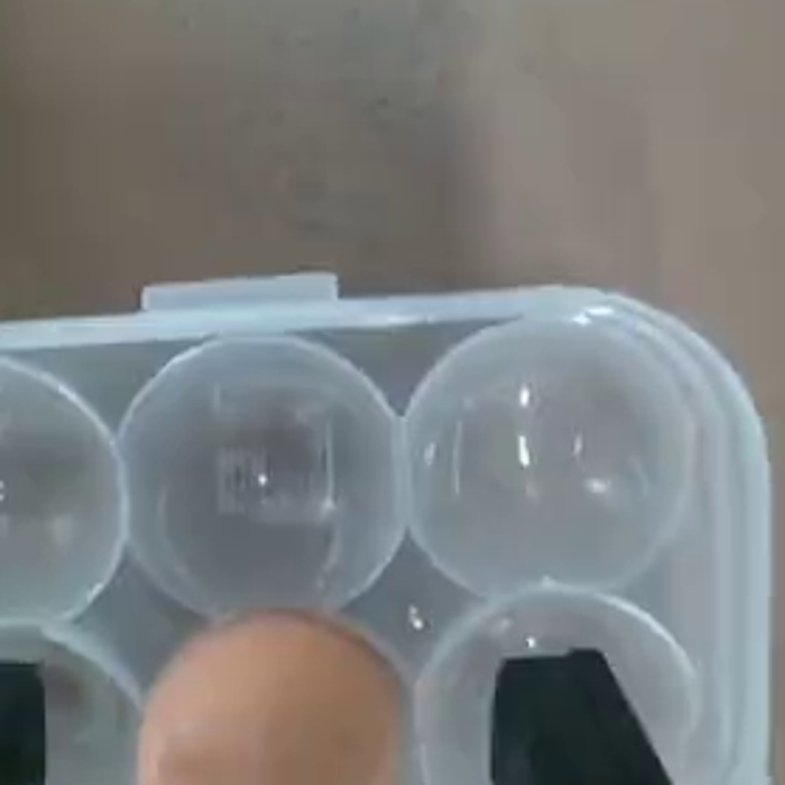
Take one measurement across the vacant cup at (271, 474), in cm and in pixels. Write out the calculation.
Actual size ~ 4.7 cm
Endpoints: (127, 482), (399, 467)
Size in the image = sqrt((399 - 127)**2 + (482 - 467)**2) = 272 px
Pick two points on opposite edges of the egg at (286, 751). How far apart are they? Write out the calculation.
Actual size ~ 4.3 cm
Endpoints: (139, 751), (400, 751)
Size in the image = 400 - 139 = 261 px
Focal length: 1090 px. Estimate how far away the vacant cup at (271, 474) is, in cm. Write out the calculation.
Depth = focal length * actual size / size in the image = 1090 * 4.7 / 272 = 18.8 cm
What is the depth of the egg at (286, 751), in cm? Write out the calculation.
Depth = focal length * actual size / size in the image = 1090 * 4.3 / 261 = 18.0 cm
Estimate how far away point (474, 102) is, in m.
0.199
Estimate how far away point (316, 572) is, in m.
0.191
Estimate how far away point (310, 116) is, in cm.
20.0
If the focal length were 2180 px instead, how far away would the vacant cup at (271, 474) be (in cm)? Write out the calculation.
Depth = focal length * actual size / size in the image = 2180 * 4.7 / 272 = 37.7 cm
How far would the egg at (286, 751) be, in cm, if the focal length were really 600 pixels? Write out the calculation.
Depth = focal length * actual size / size in the image = 600 * 4.3 / 261 = 9.9 cm
